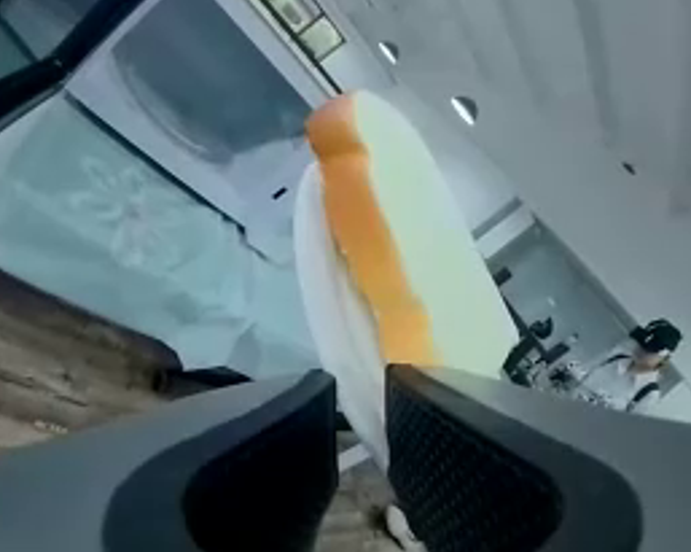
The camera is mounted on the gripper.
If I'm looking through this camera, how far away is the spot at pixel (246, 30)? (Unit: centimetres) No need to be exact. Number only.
41
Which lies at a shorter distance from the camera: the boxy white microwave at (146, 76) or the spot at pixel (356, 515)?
boxy white microwave at (146, 76)
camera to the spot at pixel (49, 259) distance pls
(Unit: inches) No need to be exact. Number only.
14
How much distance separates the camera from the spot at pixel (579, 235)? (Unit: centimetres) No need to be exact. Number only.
484
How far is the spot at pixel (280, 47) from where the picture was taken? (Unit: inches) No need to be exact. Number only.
17
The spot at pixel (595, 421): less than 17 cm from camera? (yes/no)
yes
